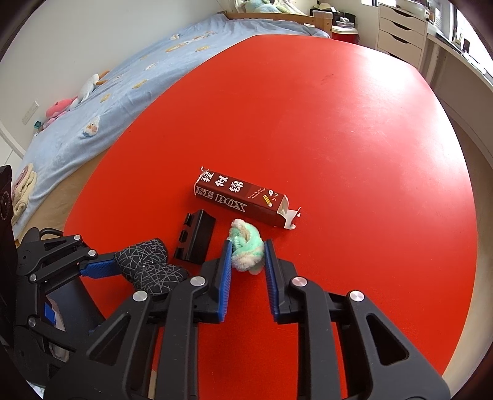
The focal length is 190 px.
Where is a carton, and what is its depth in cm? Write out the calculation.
Position in the image: (243, 200)
Opposite edges: (242, 212), (253, 184)
Span in the image = √((253 - 242)² + (212 - 184)²) = 30 px
Physical span ≈ 2.4 cm
Depth = focal length × physical span / span in the image = 190 × 2.4 / 30 = 15.2 cm
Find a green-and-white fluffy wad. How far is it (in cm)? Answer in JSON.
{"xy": [246, 247], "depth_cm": 11.5}
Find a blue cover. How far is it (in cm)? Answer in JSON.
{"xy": [123, 71], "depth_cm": 88.4}
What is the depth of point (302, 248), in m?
0.13
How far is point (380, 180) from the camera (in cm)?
14.3
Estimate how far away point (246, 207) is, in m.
0.14
